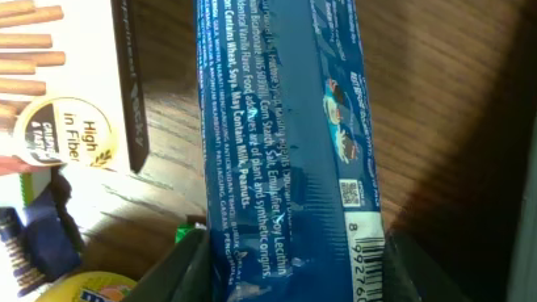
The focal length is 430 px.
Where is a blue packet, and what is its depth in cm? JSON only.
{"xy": [292, 184], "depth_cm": 8.4}
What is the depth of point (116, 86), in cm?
11.4
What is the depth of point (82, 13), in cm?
10.9
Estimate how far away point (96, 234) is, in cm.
17.5
